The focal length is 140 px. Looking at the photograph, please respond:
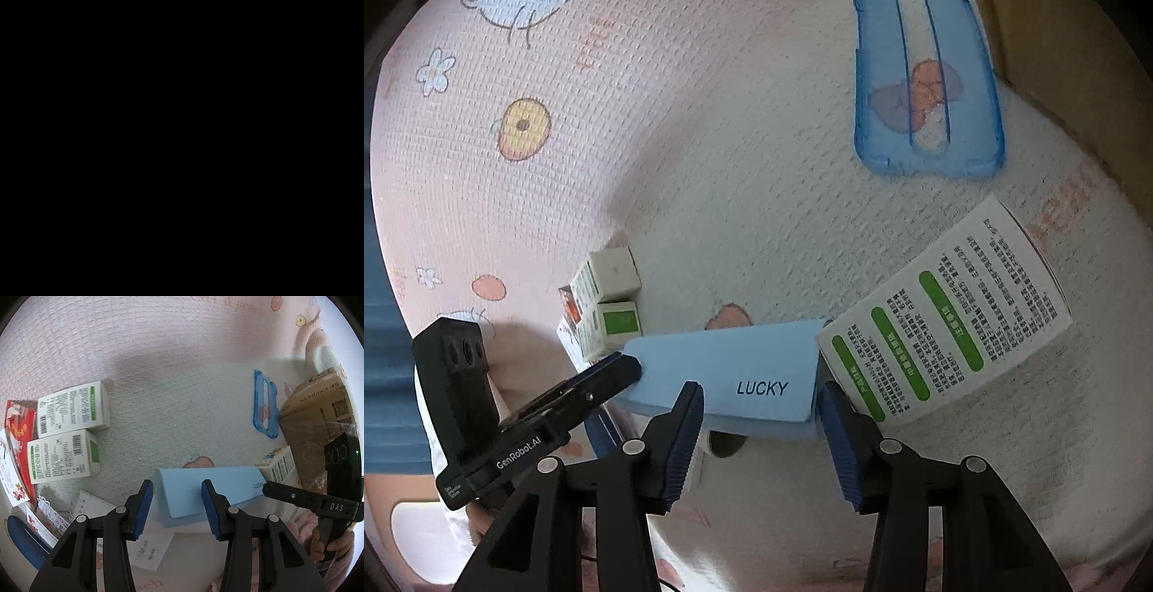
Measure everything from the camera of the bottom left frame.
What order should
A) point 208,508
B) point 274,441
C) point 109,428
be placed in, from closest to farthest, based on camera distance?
point 208,508, point 109,428, point 274,441

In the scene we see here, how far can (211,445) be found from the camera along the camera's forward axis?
18.7 centimetres

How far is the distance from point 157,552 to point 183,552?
3.7 cm

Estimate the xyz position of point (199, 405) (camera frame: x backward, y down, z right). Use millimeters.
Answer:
(-190, -58, 28)

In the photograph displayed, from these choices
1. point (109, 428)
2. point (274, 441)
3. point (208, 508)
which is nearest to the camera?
point (208, 508)

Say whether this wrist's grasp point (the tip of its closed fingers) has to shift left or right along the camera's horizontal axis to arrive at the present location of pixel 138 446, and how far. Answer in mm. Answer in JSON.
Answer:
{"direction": "left", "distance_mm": 48}

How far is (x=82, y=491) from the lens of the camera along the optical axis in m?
0.134

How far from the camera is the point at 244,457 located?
0.201m

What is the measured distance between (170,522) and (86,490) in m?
0.109

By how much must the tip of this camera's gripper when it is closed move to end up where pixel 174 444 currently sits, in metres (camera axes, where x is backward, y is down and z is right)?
(-0.043, -0.038, -0.006)

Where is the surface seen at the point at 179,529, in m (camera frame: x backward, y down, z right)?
(-0.159, 0.107, 0.000)

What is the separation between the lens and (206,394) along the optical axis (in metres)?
0.196

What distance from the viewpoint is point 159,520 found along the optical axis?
0.509 feet

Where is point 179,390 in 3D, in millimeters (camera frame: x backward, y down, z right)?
(-184, -78, 0)

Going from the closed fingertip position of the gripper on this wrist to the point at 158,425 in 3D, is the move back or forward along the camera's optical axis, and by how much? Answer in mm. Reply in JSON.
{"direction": "forward", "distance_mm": 40}

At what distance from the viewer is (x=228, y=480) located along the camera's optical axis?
5.76 inches

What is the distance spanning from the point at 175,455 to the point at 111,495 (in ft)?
0.306

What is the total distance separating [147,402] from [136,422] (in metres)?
0.030

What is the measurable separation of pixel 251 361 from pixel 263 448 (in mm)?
203

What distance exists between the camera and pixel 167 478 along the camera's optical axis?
4.85 inches

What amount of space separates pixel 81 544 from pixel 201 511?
0.098 metres

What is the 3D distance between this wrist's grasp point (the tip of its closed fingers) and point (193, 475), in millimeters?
15

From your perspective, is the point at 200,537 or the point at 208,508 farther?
the point at 200,537

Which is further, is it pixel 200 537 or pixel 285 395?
pixel 285 395

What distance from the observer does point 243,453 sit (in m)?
0.201

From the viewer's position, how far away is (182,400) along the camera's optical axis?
0.184 metres
